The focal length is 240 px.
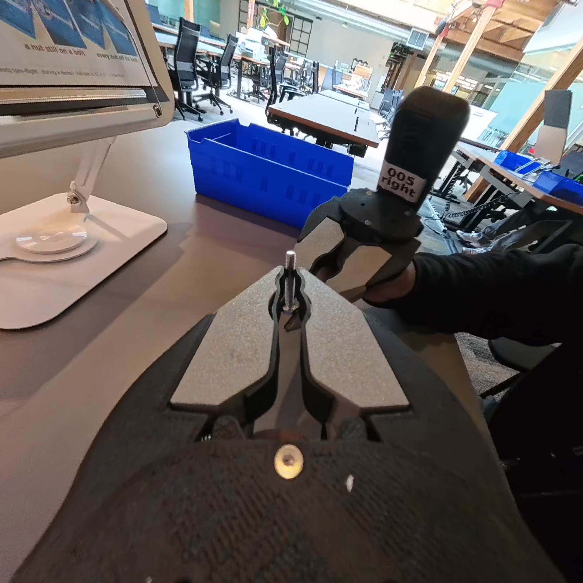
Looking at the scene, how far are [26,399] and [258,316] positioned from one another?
218mm

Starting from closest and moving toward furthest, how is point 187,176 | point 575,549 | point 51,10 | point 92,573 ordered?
point 92,573
point 51,10
point 575,549
point 187,176

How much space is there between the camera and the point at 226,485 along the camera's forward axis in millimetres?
46

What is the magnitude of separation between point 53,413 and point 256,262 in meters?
0.26

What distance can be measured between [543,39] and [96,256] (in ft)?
25.79

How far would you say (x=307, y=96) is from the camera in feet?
8.14

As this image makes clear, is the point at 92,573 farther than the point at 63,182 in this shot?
No

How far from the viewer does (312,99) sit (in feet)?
7.89

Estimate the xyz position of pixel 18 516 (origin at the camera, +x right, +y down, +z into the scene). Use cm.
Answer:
(-16.0, 13.2, 14.3)

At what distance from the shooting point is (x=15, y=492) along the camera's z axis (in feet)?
0.49

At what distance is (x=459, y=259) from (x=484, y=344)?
5.513 feet

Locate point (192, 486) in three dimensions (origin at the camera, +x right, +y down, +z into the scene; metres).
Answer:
(-0.019, 0.037, 0.046)

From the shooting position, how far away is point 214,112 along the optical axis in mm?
3988

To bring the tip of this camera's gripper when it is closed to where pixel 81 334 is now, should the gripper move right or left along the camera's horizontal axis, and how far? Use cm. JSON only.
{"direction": "left", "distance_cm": 19.5}

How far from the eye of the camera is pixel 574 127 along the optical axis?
145.27 inches

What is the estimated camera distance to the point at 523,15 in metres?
4.68

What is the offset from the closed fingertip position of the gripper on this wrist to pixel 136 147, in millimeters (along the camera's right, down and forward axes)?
(-350, -311, 402)

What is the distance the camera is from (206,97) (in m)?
4.01

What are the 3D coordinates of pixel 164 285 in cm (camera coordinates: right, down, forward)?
(-15.1, -0.7, 29.2)

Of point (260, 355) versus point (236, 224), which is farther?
point (236, 224)

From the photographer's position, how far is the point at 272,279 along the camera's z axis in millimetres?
117

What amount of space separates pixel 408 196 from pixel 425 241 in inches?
100.36

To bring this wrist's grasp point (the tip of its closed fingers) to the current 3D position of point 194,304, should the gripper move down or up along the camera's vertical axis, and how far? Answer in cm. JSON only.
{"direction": "down", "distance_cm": 3.0}

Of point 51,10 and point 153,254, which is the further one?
point 153,254

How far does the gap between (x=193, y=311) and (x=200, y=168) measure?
0.948 ft

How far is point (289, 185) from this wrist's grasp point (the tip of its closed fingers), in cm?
30.3

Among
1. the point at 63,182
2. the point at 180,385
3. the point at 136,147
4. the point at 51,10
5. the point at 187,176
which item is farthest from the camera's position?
the point at 136,147
